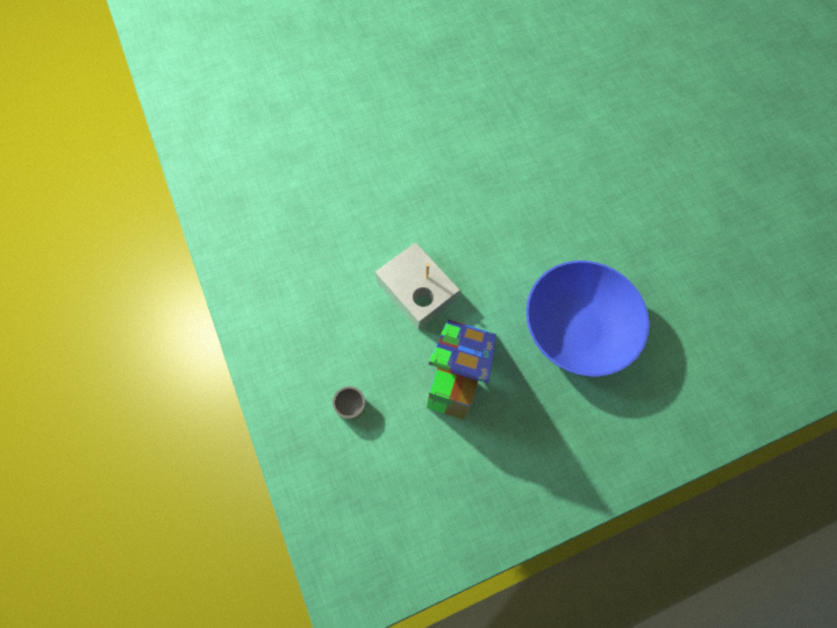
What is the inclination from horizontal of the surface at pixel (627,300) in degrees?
59
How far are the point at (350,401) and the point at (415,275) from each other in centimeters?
18.9
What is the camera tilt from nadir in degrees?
21
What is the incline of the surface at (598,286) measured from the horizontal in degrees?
48
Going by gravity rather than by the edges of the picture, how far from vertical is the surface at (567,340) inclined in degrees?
89
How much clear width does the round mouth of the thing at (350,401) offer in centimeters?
3.5
